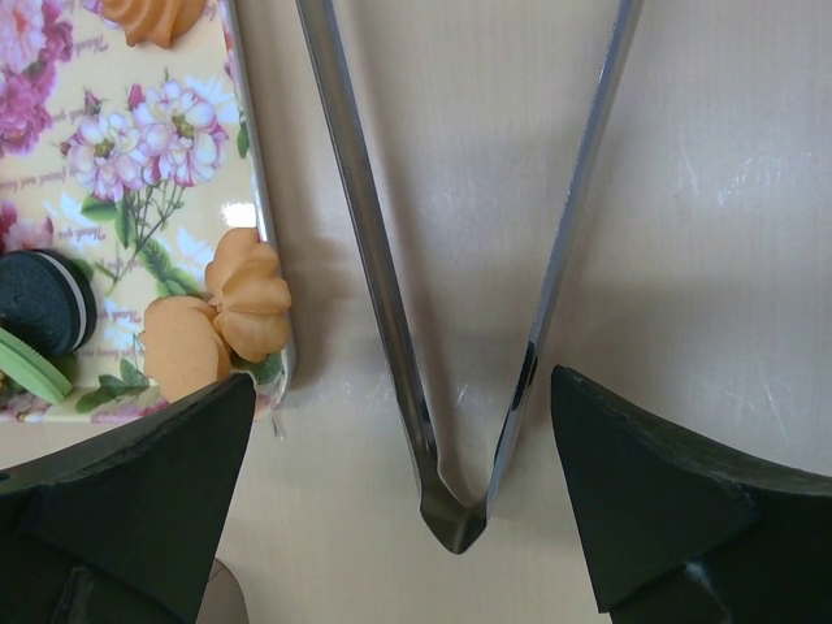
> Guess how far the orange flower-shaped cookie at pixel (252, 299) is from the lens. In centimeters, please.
16.1cm.
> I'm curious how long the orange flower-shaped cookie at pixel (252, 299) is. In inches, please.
1.7in.
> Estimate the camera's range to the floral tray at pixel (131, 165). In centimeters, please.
19.1cm.
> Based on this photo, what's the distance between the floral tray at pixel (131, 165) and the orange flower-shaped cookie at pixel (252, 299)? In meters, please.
0.082m.
